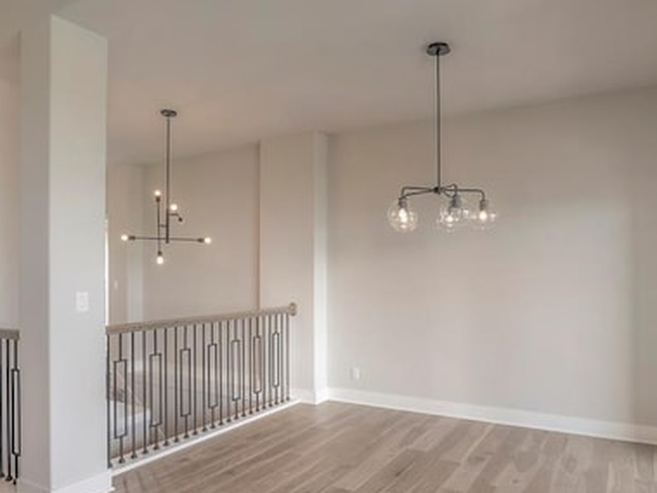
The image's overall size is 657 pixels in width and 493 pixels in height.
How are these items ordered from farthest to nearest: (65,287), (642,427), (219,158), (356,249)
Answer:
(219,158), (356,249), (642,427), (65,287)

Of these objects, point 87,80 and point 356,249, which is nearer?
point 87,80

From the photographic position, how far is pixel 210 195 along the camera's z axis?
21.5 feet

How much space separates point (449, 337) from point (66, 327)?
320 cm

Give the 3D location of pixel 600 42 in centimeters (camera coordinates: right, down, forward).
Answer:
(181, -134, 316)

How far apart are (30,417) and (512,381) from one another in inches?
146

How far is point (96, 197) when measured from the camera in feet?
10.5

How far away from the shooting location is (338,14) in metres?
2.98

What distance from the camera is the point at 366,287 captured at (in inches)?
202

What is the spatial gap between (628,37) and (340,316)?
3567 millimetres

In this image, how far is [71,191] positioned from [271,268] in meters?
2.73

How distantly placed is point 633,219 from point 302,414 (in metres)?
3.49

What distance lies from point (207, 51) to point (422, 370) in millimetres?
3356

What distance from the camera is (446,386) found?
4563 mm

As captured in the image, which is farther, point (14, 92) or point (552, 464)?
point (14, 92)

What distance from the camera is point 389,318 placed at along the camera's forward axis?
4.97 meters

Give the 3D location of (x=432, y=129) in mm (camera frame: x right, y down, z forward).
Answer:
(1053, -1143, 4809)

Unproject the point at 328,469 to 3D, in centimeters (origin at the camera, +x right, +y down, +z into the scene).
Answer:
(1, 161, 334)

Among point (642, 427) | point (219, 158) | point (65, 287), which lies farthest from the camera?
point (219, 158)

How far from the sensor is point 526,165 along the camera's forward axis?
429 centimetres

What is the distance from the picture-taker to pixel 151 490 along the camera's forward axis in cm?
310

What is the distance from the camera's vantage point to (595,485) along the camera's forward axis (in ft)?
9.51

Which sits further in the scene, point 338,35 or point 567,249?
point 567,249
